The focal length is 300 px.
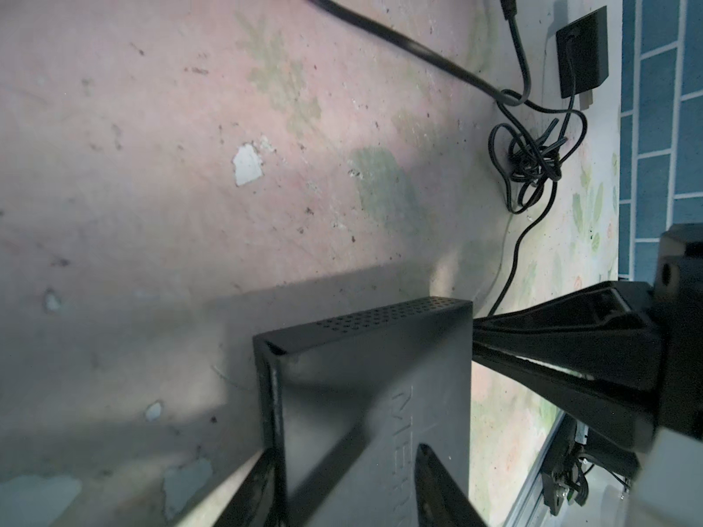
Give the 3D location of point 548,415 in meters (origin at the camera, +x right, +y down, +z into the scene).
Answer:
(0.222, 0.160, 0.326)

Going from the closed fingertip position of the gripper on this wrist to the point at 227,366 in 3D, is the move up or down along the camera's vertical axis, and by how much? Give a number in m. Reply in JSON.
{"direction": "up", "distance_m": 0.026}

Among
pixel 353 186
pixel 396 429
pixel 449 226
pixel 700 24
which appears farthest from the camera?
pixel 700 24

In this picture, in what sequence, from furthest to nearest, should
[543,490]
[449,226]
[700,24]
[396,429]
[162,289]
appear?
1. [700,24]
2. [543,490]
3. [449,226]
4. [396,429]
5. [162,289]

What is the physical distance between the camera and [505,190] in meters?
0.222

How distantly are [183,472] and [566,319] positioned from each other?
166 mm

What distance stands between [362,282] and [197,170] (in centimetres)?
7.5

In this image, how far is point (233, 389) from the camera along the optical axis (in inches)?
3.81

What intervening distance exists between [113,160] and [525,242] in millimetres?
271

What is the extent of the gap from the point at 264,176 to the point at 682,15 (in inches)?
23.84

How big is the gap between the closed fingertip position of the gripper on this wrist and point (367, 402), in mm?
17

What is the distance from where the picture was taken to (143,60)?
0.265ft

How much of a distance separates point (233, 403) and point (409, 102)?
14.5 cm

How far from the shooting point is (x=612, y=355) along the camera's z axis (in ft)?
0.341

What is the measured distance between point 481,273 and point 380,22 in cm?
14.8

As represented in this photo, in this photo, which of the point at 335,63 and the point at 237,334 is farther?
the point at 335,63

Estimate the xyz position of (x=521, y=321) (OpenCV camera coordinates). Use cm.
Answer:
(8.2, 2.7, 14.2)

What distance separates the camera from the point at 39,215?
0.068 metres

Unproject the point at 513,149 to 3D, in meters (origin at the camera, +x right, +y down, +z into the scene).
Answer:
(0.116, -0.076, 0.220)

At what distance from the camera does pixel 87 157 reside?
0.241 ft

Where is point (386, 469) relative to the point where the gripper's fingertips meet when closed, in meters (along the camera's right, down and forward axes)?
(0.016, 0.013, 0.014)

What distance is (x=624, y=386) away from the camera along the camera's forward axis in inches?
4.06

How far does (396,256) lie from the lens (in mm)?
148

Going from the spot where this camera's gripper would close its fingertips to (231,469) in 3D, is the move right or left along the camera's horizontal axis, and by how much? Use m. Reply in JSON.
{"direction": "left", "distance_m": 0.039}

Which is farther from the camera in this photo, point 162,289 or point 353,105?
point 353,105

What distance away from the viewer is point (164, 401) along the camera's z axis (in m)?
0.084

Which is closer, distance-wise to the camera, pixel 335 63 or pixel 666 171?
pixel 335 63
